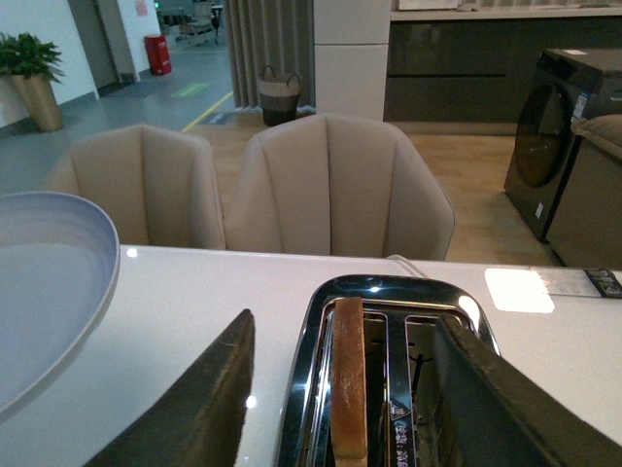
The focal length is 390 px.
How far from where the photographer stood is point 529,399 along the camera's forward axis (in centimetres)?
6.9

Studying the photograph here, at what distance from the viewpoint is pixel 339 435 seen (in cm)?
20.2

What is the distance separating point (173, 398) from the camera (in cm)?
6.8

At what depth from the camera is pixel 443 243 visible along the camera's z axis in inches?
32.72

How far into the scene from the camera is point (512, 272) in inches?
26.32

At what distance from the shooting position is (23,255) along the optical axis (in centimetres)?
28.1

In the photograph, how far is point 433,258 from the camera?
84.4 centimetres

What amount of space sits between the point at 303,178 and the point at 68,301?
26.49 inches

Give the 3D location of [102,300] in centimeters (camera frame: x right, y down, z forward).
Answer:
(-11.7, 3.5, 21.7)

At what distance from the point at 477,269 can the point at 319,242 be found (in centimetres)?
37.7

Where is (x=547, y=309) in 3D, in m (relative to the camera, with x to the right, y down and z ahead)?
(0.365, 0.111, 0.592)

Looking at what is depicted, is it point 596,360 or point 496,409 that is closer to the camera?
point 496,409

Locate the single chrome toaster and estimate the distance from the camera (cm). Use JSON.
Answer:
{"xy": [417, 288], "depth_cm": 34.8}

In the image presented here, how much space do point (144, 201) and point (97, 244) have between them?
2.244ft

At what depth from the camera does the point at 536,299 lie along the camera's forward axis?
0.611 meters

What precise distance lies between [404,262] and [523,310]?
20.5cm

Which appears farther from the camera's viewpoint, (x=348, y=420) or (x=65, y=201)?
(x=65, y=201)
